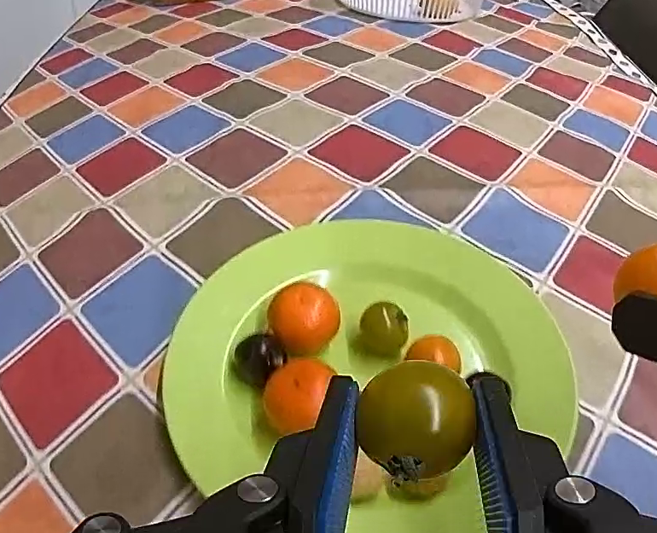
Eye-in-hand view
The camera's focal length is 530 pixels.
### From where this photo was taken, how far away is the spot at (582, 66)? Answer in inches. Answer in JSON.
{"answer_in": 24}

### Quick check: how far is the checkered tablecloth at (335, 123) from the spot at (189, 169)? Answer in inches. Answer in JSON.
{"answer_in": 6}

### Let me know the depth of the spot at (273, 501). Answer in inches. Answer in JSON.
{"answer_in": 3}

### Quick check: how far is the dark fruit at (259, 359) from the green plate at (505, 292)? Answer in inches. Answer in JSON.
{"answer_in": 6}

